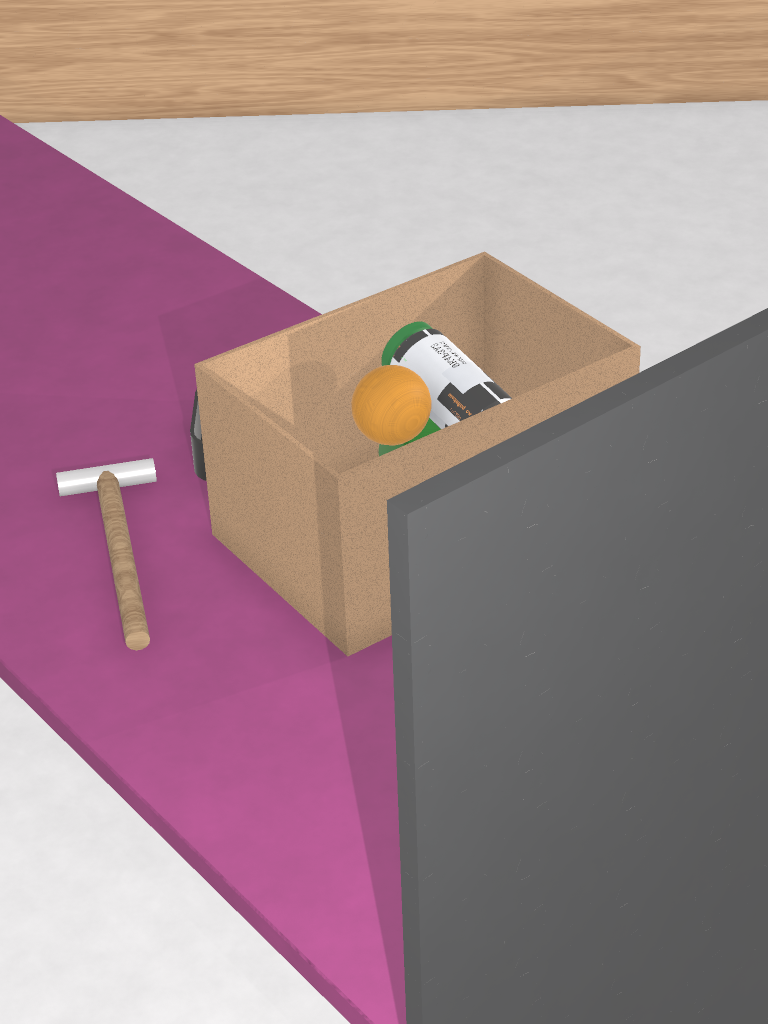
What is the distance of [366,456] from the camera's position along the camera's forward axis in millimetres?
2194

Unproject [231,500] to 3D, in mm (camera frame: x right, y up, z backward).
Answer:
(-161, 12, -2038)

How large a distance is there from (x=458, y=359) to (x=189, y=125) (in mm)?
2970

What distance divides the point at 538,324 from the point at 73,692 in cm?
64.6

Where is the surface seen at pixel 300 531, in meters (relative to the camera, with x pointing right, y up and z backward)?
(-0.083, -0.019, -1.925)

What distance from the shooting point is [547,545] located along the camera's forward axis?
1.292 meters

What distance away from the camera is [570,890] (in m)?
1.522

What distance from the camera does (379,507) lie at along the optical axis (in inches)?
73.48

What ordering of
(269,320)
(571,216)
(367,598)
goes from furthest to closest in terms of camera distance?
(571,216) → (269,320) → (367,598)

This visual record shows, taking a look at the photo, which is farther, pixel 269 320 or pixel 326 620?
pixel 269 320

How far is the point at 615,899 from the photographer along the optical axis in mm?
1576

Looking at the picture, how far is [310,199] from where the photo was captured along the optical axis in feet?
14.654

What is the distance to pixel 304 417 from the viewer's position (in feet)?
6.913

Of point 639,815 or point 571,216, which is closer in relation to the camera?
point 639,815

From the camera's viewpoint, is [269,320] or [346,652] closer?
[346,652]

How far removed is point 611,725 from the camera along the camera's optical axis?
1.449 m

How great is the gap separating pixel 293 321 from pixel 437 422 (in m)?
0.526

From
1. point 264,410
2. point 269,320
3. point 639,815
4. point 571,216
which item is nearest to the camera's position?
point 639,815

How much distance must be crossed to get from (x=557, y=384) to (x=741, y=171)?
2.743 meters

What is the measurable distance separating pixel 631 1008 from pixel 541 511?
0.611 metres

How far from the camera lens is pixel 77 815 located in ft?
9.453

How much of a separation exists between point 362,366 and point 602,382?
0.947 ft

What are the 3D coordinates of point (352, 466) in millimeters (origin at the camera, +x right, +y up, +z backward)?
(-36, 52, -2188)
